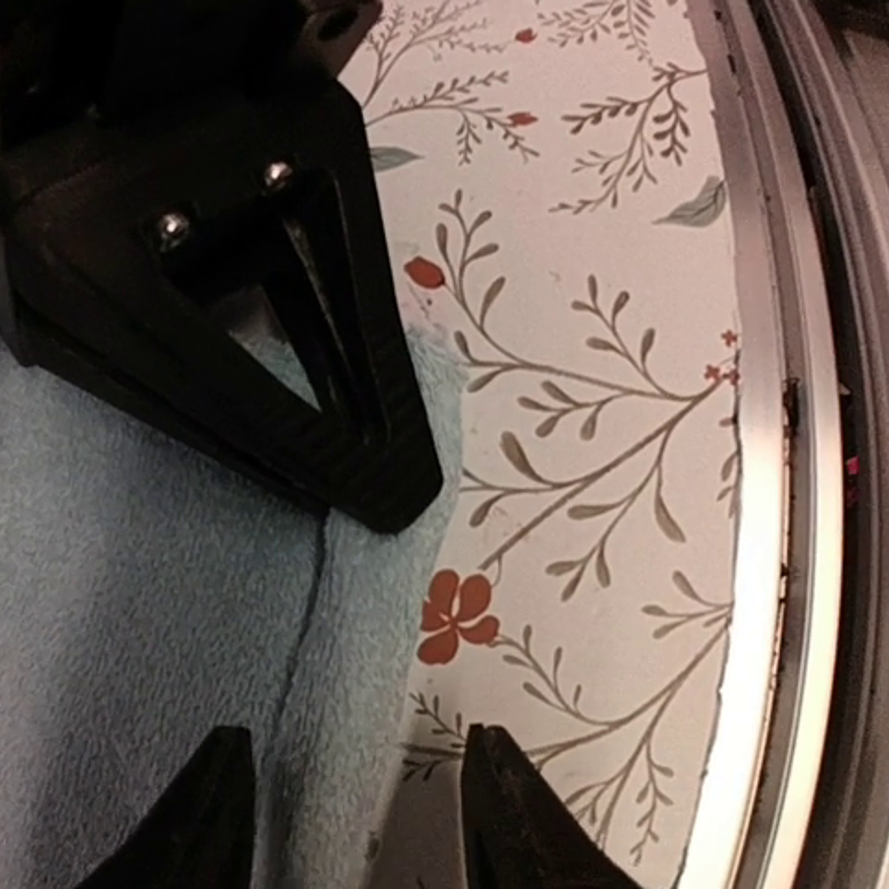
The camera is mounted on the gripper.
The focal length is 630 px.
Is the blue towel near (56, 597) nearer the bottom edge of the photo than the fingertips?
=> No.
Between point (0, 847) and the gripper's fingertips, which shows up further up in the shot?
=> In the shot, the gripper's fingertips appear further up.
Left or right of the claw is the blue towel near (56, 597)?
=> The blue towel? left.
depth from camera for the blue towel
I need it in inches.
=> Depth: 4.8 in.
